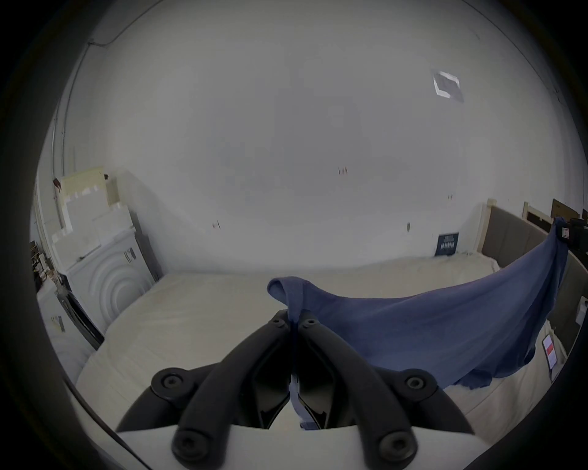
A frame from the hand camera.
**Under 40mm from the camera, point (283, 333)? Return a boolean.**
false

**Which is farther away in this picture, point (156, 265) or point (270, 171)? Tell me briefly.**
Probably point (156, 265).

**From the camera, how far is point (324, 343)? In millimetres, please. Tell me briefly.**
71mm from the camera.

**Estimate the camera's range to point (166, 346). In millimetres, please. Tell me briefly.**
Roughly 421mm from the viewpoint.

**Calculate the distance from point (270, 171) to point (283, 333). In millimetres, please. Tell me briefly.**
735mm or so.

**What depth does the camera see point (228, 126) at? In millimetres, please. Tell me briefly.**
Somewhere near 657mm.

**Depth to point (275, 138), please. In millimetres, please. Tell me briefly.**
About 669mm.

